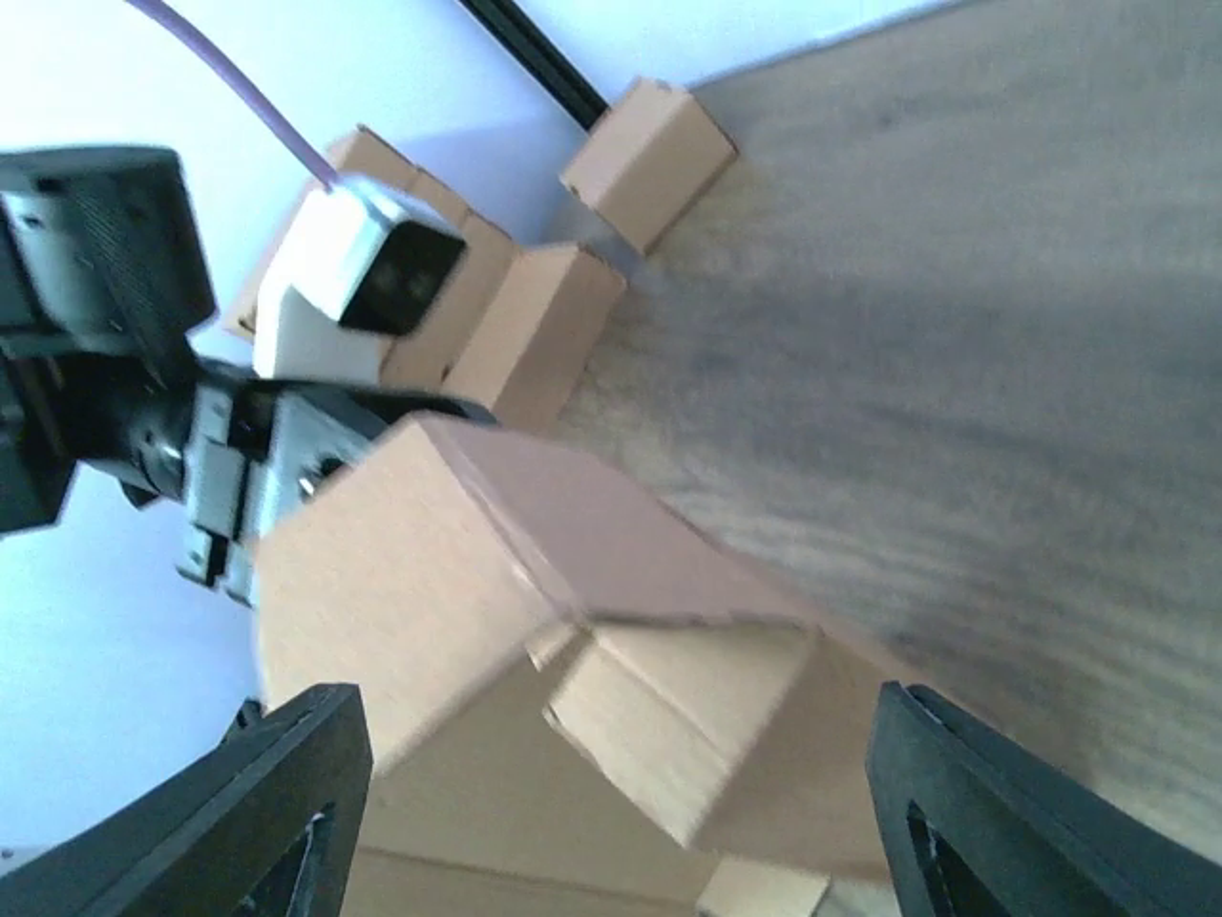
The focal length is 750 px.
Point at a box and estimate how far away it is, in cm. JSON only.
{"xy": [655, 151], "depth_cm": 56.1}
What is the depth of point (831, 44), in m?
0.57
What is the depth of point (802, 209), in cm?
49.7
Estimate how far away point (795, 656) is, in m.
0.14
